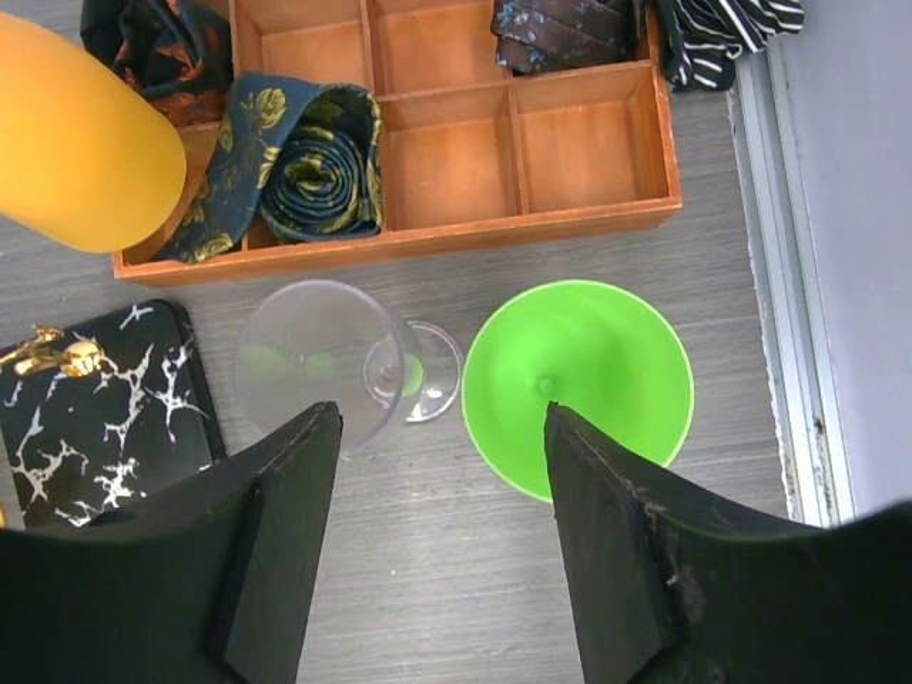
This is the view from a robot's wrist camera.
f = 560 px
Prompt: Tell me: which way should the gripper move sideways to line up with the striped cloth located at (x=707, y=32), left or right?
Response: right

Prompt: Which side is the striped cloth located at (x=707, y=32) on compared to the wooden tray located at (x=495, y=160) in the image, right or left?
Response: right

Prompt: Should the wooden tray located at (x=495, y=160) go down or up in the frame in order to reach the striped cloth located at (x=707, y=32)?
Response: up

